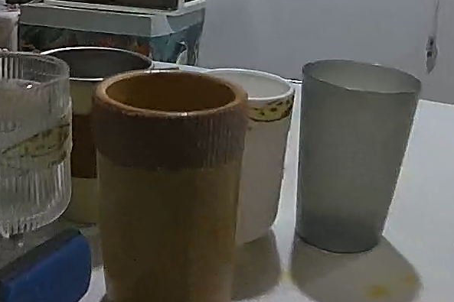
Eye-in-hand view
(1) A curtain drawn sideways across the camera's view hides the tall bamboo-brown cylinder cup at pixel <167, 132> sooner than the grey tumbler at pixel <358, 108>. Was it drawn from the right or left?
A) left B) right
Solution: A
(2) If the picture were rotated 270 degrees clockwise, would the white cup at pixel <269, 94> appear above or below the grey tumbler?
A) below B) above
Solution: A
(3) Is it true or false that the white cup at pixel <269, 94> lies on the side of the tall bamboo-brown cylinder cup at pixel <167, 132> opposite the left?
A) false B) true
Solution: B
